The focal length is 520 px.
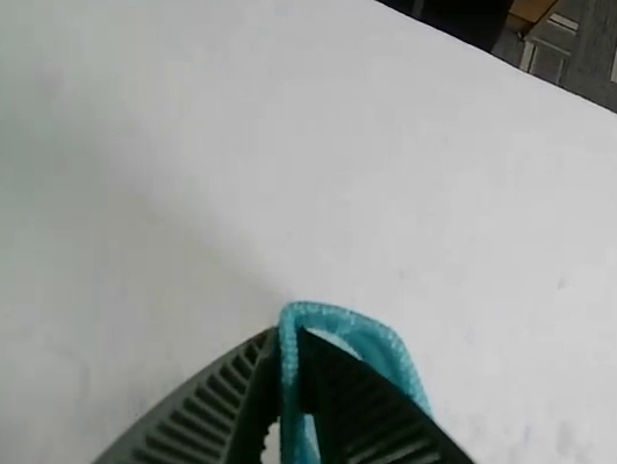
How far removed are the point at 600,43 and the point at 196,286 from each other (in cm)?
141.7

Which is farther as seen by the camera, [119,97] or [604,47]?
[604,47]

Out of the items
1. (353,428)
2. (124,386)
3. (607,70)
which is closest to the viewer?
(353,428)

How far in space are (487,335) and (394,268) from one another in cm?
7.3

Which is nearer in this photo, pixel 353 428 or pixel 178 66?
pixel 353 428

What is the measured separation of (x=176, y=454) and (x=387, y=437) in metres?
0.038

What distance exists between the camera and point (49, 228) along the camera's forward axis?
0.318m

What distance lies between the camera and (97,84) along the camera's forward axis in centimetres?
34.1

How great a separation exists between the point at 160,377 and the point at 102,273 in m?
0.071

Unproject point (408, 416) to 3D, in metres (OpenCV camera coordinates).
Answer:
(0.019, 0.036, 0.102)

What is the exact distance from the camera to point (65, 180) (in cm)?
32.6

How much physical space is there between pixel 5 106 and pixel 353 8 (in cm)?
24.1

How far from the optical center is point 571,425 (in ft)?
1.085

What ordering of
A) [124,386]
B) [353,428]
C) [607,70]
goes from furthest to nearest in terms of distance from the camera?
[607,70]
[124,386]
[353,428]

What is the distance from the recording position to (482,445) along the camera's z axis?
31.9 cm

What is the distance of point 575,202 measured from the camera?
0.365 m

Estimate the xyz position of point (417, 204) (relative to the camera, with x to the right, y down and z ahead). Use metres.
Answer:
(0.073, -0.019, 0.351)

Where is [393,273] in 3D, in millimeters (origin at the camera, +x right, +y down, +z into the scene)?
(55, 27, 339)

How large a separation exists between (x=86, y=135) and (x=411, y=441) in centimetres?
30.2

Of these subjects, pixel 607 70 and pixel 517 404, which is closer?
pixel 517 404

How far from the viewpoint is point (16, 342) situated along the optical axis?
0.994 feet

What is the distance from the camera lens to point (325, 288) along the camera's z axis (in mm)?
330

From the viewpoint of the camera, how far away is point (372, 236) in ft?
1.126
